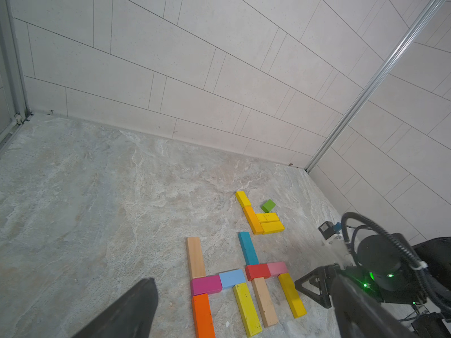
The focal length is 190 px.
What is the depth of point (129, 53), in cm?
51.3
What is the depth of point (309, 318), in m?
0.44
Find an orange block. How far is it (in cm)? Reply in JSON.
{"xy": [199, 306], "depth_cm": 33.7}
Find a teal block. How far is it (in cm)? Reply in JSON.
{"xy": [250, 255], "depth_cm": 47.8}
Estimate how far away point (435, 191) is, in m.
0.69
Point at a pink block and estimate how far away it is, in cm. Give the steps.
Pixel: (205, 284)
Edge pixels: (191, 287), (221, 283)
Span in the image = √((221 − 191)² + (287 − 283)²) = 30 px
Actual span ≈ 6.1 cm
Distance from the camera = focal length × actual span ÷ span in the image = 190 × 6.1 ÷ 30 = 38.6 cm
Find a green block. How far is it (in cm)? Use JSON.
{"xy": [269, 206], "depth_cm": 65.4}
